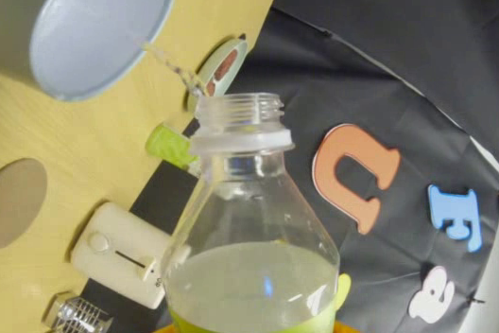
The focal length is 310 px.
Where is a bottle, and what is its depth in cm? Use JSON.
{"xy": [251, 253], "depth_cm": 9.5}
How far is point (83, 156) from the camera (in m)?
0.365
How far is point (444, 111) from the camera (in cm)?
96.9
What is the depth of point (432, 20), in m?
0.649
